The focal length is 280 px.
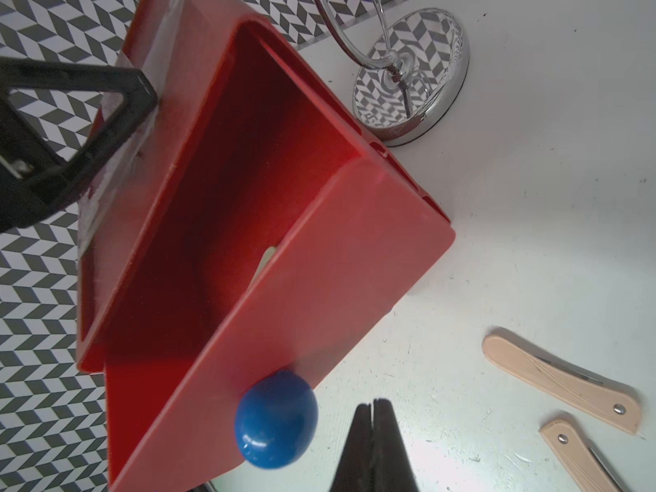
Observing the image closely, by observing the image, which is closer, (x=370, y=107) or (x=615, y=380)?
(x=615, y=380)

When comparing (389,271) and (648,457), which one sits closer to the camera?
(389,271)

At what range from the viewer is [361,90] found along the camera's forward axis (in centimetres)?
36.9

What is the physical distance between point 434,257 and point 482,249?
0.163 m

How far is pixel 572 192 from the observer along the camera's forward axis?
0.681 ft

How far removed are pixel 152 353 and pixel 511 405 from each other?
261 mm

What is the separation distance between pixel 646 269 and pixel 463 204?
13.3 centimetres

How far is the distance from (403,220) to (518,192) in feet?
0.680

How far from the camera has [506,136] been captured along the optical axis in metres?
0.250

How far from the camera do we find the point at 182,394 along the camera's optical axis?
92 millimetres

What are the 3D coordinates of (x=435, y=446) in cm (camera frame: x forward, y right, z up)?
(23.0, 9.4, -16.3)

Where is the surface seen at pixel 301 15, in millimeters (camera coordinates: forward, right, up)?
(475, -43, 360)

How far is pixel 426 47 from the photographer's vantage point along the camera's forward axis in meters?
0.317

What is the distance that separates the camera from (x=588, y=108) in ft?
0.707

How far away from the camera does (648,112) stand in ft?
0.629

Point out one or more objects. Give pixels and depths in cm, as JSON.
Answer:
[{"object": "top drawer", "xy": [326, 273], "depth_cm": 8.7}]

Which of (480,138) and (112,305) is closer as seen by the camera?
(112,305)

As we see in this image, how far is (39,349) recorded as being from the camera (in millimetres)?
526
